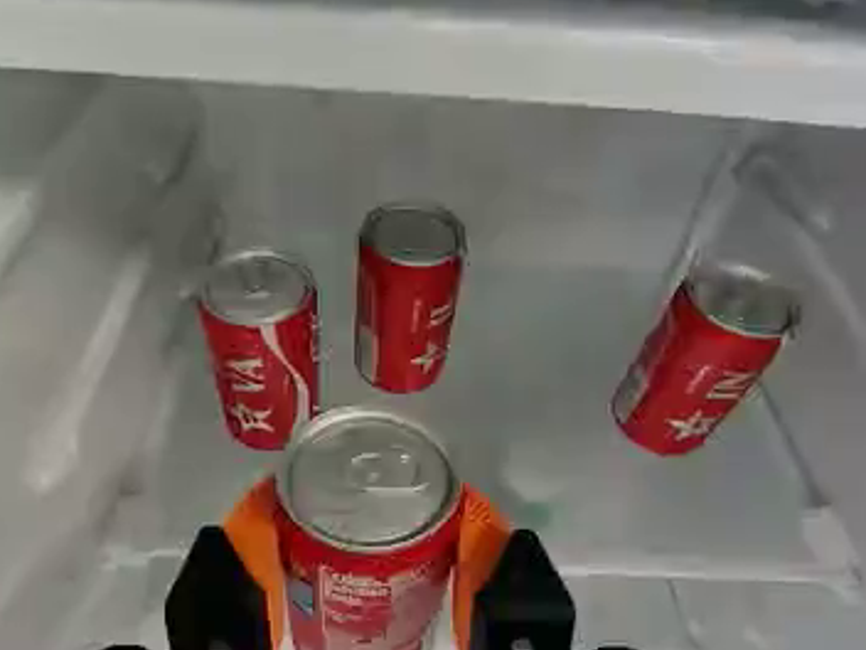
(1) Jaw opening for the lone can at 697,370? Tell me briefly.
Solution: It measures about 5.7 cm.
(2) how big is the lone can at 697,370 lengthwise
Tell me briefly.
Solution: Estimated 10.9 cm.
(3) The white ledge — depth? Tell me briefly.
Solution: I'd estimate 12.2 cm.
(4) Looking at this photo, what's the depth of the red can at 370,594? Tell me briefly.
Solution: The camera is 16.5 cm from the red can at 370,594.
